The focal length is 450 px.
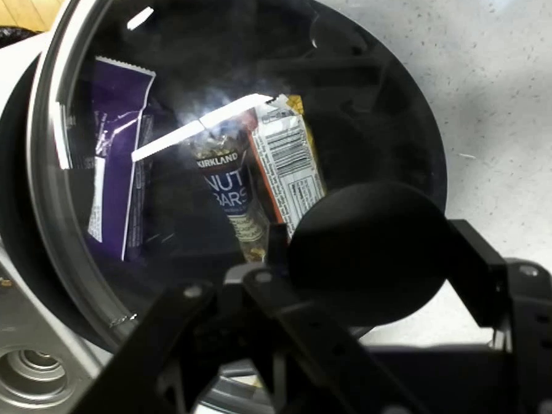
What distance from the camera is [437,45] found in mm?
304

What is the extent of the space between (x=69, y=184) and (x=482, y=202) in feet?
0.997

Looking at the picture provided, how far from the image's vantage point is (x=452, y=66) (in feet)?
1.022

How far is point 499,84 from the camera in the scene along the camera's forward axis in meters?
0.319

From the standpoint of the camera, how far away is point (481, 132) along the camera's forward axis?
335mm

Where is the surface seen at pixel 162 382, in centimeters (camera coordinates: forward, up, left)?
(8.9, -3.4, 2.2)

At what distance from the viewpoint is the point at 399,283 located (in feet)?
0.508

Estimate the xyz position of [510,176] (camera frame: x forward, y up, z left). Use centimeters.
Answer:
(35.4, 2.4, -18.6)

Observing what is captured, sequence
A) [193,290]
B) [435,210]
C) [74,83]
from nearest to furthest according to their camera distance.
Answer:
[193,290]
[435,210]
[74,83]

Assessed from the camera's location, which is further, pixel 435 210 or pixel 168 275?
pixel 168 275

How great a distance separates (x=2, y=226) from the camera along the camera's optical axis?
27.5 centimetres

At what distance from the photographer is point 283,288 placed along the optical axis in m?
0.120

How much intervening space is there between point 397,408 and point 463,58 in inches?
11.59

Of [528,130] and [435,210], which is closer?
[435,210]

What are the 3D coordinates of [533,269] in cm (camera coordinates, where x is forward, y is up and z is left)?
(12.4, -1.7, -7.1)

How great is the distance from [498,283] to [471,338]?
346mm

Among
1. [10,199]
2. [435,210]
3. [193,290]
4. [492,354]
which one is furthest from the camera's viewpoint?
[10,199]

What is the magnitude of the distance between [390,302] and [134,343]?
0.298 ft

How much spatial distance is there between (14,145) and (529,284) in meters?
0.266

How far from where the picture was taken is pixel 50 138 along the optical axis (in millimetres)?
202

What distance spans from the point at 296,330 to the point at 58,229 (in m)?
0.160

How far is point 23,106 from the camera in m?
0.254

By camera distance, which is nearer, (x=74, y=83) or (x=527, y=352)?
(x=527, y=352)
